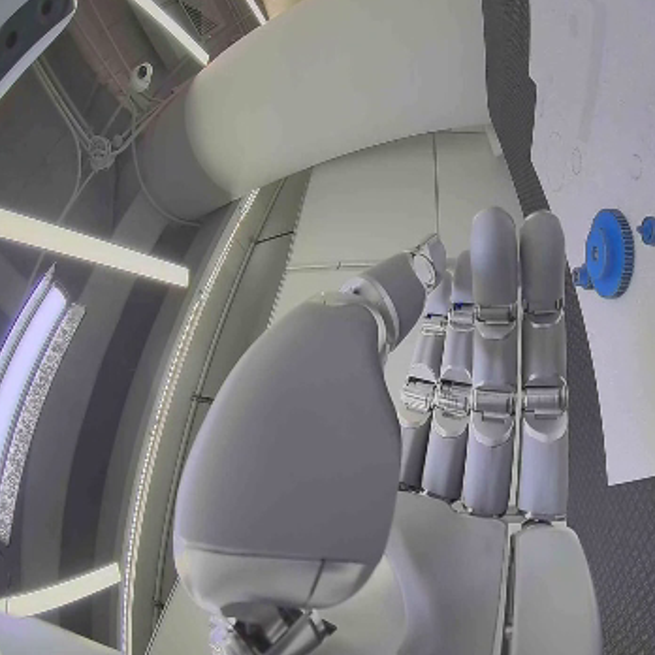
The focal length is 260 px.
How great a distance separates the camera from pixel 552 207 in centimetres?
24.2

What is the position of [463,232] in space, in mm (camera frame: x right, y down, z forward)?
(636, -374, 1075)

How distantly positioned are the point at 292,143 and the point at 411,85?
0.678 meters

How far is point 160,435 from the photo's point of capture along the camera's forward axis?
4.835 ft

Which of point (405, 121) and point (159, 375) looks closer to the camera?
point (405, 121)

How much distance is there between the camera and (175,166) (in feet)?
4.885

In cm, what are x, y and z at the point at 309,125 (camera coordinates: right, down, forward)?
(-12.1, -84.4, 120.5)

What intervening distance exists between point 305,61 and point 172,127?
2.992 ft

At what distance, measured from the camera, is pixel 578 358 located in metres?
0.208

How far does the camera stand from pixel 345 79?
3.233 feet

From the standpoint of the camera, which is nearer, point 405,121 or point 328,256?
point 405,121

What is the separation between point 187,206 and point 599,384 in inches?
88.70

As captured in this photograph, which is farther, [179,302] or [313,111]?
[179,302]

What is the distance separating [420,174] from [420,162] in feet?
0.273

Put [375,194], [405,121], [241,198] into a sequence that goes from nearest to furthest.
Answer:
[405,121]
[375,194]
[241,198]

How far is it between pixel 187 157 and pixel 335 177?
3.245 feet

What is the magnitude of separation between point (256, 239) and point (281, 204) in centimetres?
32.8

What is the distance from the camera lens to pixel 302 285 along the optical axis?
1431mm

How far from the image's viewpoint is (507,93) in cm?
32.8

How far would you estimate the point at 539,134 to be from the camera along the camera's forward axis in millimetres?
238

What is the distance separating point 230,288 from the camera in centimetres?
203.7

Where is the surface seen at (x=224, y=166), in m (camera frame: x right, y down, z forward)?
(-0.678, -0.816, 1.490)

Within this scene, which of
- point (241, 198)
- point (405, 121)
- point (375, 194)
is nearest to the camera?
point (405, 121)
